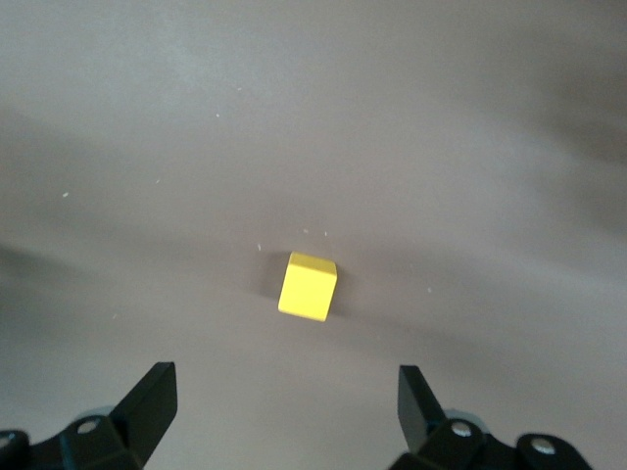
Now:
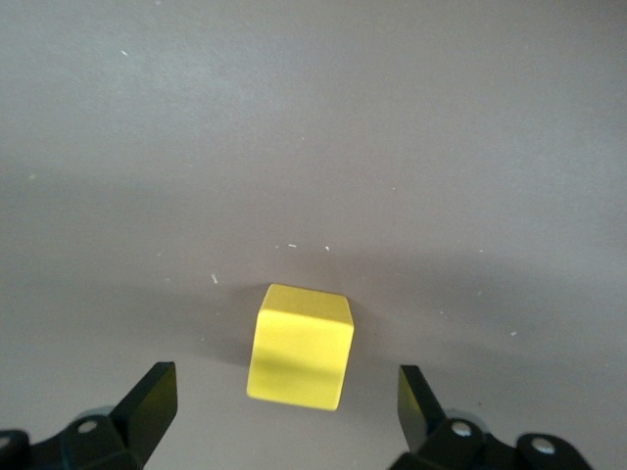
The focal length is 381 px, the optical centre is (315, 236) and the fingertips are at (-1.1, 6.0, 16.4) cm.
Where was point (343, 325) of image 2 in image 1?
[331, 275]
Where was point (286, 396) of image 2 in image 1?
[299, 310]
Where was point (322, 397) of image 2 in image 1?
[317, 314]
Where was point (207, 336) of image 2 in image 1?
[253, 280]
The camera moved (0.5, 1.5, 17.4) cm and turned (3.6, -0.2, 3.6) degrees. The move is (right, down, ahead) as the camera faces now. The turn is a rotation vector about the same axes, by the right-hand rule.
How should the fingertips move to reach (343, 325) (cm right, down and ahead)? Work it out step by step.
Match in image 1: (331, 275)
Lens distortion: small
Without the rotation = (331, 275) rotated by (-3.6, 0.2, -3.6) degrees = (336, 298)
Parallax in y = 298 - 325 = -27 px
Pixels from centre = 298 - 236 = 62 px
Depth = (focal length · move down - pixels from centre · move ahead) / parallax = (381 · 1.5 - 62 · 17.4) / (-27) = (571.5 - 1078.8) / (-27) = -507.3 / (-27) = 18.8 cm
Right of the camera = (x - centre x) · depth / focal length = (343 - 315) · 18.8 / 381 = 1.4 cm
Down from the camera = (y - centre y) · depth / focal length = (325 - 236) · 18.8 / 381 = 4.4 cm
From the fingertips = (right, down, depth) - fingertips = (1.4, 4.4, 18.8) - (-1.1, 6.0, 16.4) = (2.5, -1.6, 2.4) cm
Between the fingers? no
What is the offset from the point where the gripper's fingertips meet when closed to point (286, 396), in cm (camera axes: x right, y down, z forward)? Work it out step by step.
Match in image 1: (299, 310)
Lens distortion: small
Without the rotation = (299, 310) rotated by (-3.6, 0.2, -3.6) degrees = (306, 336)
Parallax in y = 336 - 396 = -60 px
Pixels from centre = 336 - 236 = 100 px
Depth = (focal length · move down - pixels from centre · move ahead) / parallax = (381 · 1.5 - 100 · 17.4) / (-60) = (571.5 - 1740) / (-60) = -1168.5 / (-60) = 19.5 cm
Right of the camera = (x - centre x) · depth / focal length = (286 - 315) · 19.5 / 381 = -1.5 cm
Down from the camera = (y - centre y) · depth / focal length = (396 - 236) · 19.5 / 381 = 8.2 cm
From the fingertips = (right, down, depth) - fingertips = (-1.5, 8.2, 19.5) - (-1.1, 6.0, 16.4) = (-0.4, 2.2, 3.1) cm
Between the fingers? no
